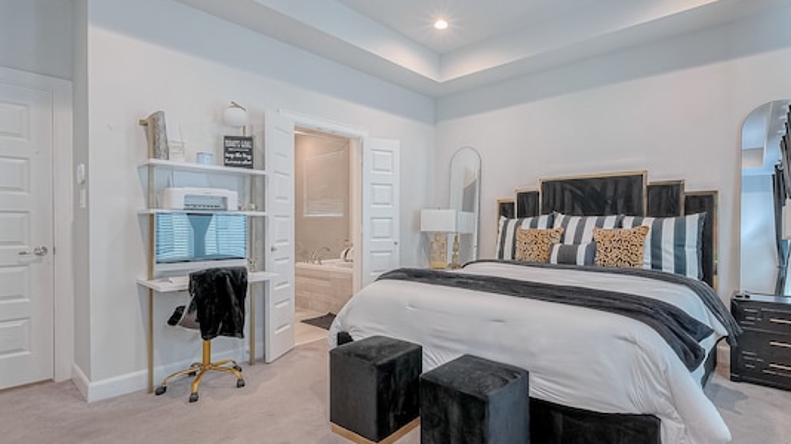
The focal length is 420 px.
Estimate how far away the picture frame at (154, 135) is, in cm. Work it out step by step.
Edge pixels: (154, 112), (159, 159)
Real size ≈ 33.3 cm
Size in pixels = √((159 - 154)² + (159 - 112)²) = 47 px
Distance = focal length × real size / size in pixels = 420 × 33.3 / 47 = 297.6 cm
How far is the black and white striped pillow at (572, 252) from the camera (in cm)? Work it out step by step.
Edge pixels: (550, 253), (595, 253)
Real size ≈ 38.6 cm
Size in pixels = 595 - 550 = 45 px
Distance = focal length × real size / size in pixels = 420 × 38.6 / 45 = 360.3 cm
